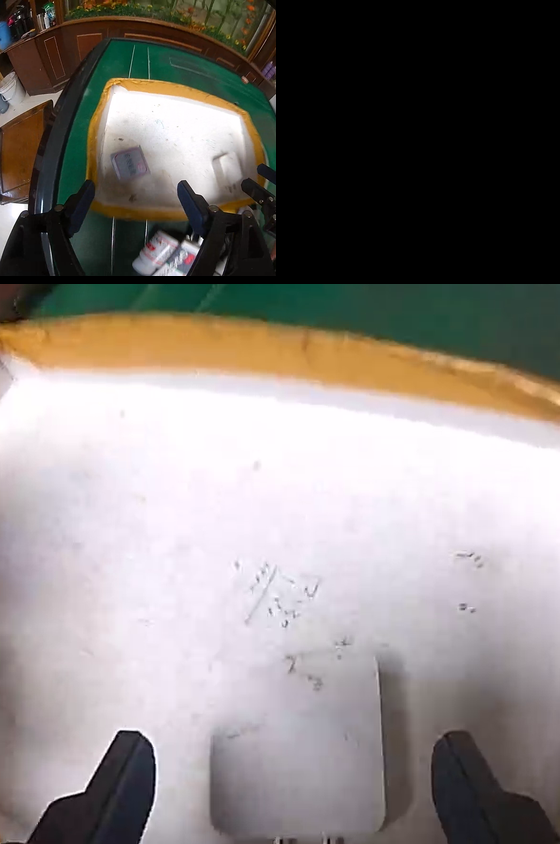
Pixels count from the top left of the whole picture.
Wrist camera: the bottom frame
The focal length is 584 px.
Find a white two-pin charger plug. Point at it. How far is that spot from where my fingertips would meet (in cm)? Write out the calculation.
Where the fingertips would meet: pixel (299, 748), depth ≈ 12.9 cm
White two-pin charger plug: pixel (298, 757), depth ≈ 13.6 cm
Forward = object depth − fingertip depth = 13.6 − 12.9 = 0.7 cm
Right of the fingertips ≈ 0.0 cm
Down from the fingertips ≈ 0.4 cm
Total distance = √(forward² + right² + down²) = √(0.7² + 0.0² + 0.4²) = 0.8 cm
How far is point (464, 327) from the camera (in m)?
0.259
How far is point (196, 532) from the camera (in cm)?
20.1
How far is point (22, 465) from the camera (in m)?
0.234
